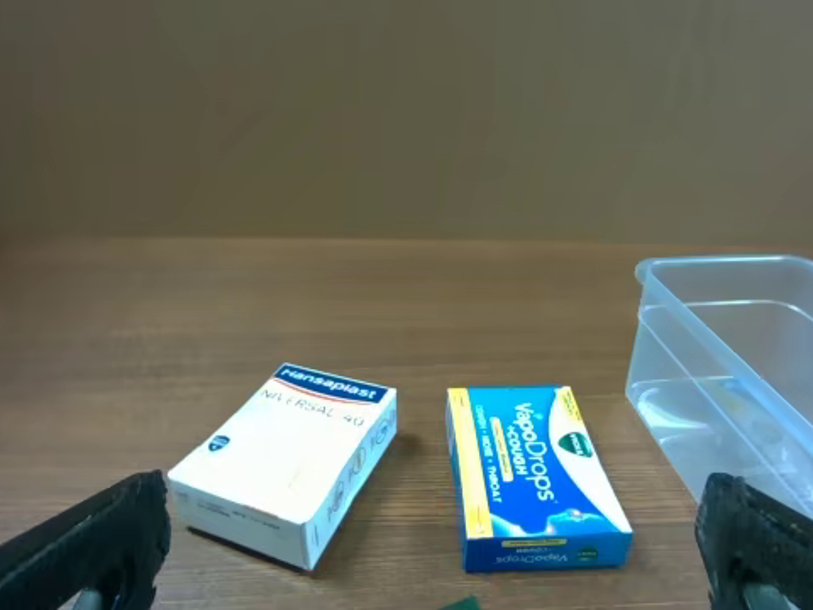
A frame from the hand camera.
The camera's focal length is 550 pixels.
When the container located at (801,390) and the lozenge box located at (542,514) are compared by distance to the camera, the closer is the lozenge box.
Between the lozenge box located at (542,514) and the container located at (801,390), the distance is 8.9 inches.
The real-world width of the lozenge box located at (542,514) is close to 3.1 inches.
